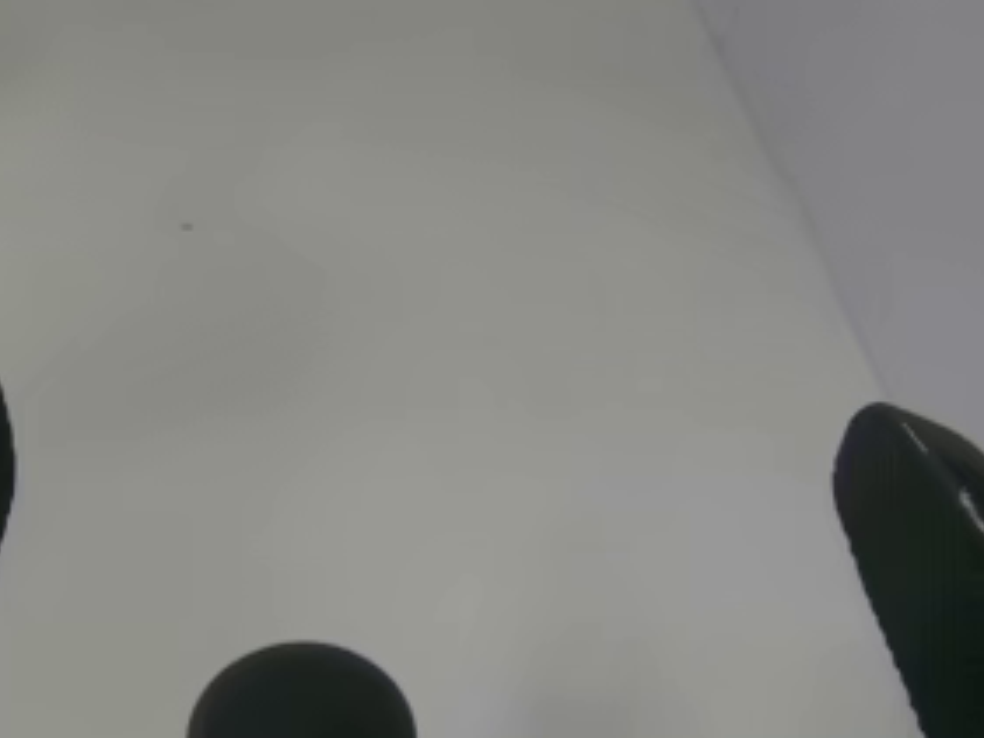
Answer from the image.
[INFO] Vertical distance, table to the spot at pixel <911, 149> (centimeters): 6.3
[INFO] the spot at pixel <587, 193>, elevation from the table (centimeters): 0.0
